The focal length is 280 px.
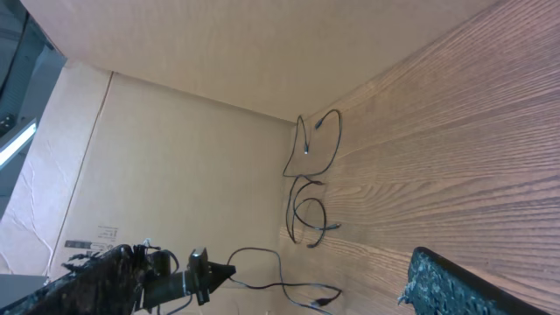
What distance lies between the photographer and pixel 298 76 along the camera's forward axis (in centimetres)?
71.3

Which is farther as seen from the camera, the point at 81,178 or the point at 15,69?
the point at 15,69

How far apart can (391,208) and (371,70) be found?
30.9cm

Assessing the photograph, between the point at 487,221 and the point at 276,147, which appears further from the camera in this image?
the point at 276,147

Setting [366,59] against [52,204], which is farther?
[52,204]

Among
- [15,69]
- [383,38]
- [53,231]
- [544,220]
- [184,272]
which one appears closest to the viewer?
[544,220]

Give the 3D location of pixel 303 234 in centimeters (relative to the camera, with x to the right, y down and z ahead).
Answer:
(7.7, 23.8, 85.9)

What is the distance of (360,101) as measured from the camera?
702mm

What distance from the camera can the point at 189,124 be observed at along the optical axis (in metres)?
0.99

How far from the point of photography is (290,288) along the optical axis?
0.87 metres

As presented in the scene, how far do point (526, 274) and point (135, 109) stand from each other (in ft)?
3.36

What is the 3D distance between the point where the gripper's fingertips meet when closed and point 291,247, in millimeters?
864

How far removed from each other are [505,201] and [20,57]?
3.86 m

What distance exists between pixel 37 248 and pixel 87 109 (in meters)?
0.42

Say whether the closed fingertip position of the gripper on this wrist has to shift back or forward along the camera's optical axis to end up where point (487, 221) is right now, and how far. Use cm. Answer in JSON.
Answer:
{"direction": "forward", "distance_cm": 27.2}

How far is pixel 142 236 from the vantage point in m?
0.89

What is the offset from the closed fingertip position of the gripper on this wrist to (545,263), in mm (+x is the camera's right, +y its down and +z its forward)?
(290, 82, 211)

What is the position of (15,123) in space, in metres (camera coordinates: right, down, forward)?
(-2.540, -0.311, 2.725)

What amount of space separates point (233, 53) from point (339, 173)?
390 mm

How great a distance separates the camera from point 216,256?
37.31 inches

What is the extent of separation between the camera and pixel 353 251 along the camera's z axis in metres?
0.62

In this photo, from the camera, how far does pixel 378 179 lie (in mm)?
585

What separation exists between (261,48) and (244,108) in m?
0.46

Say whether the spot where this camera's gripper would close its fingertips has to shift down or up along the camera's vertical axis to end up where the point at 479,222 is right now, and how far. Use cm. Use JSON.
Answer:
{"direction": "down", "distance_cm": 5.4}

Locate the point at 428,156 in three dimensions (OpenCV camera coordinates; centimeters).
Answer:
(25.3, 0.0, 47.7)

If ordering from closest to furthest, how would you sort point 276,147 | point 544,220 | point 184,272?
point 544,220 < point 184,272 < point 276,147

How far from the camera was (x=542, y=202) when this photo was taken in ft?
1.04
